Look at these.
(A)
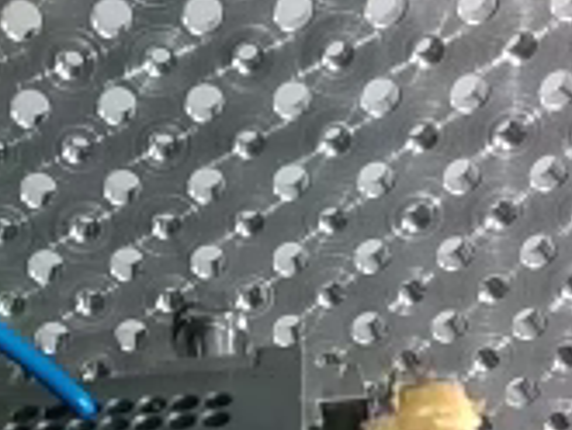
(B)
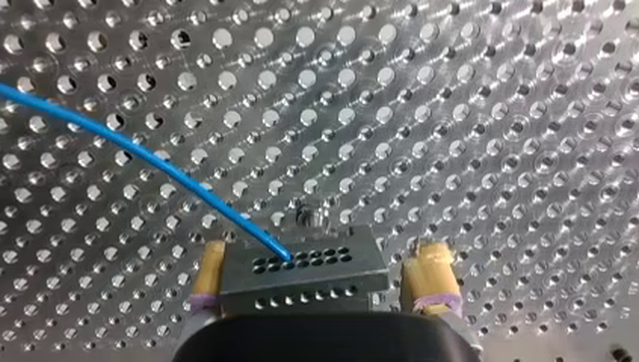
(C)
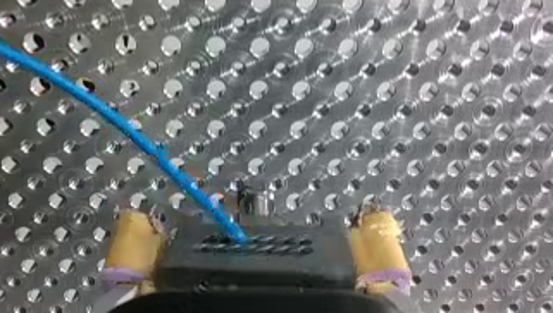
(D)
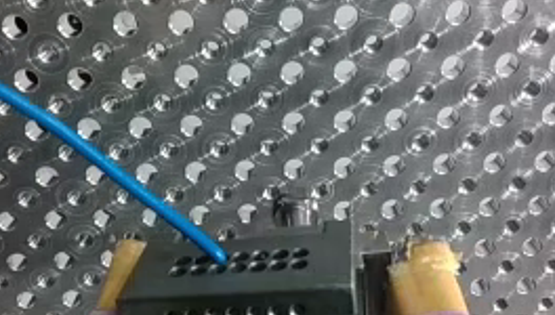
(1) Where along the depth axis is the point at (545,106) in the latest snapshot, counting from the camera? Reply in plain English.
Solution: By my estimate, the point at (545,106) in the latest snapshot is 29.2 cm from the camera.
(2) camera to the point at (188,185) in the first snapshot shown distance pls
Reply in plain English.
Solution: The range from the camera to the point at (188,185) in the first snapshot shown is 29.1 cm.
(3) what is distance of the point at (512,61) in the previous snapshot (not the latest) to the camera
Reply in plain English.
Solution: The picture puts the point at (512,61) in the previous snapshot (not the latest) at a depth of 29.4 cm.
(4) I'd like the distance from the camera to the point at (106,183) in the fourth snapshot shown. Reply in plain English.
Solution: The camera sees the point at (106,183) in the fourth snapshot shown at a depth of 30.1 cm.
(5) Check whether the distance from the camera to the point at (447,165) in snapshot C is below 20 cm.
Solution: Nope.
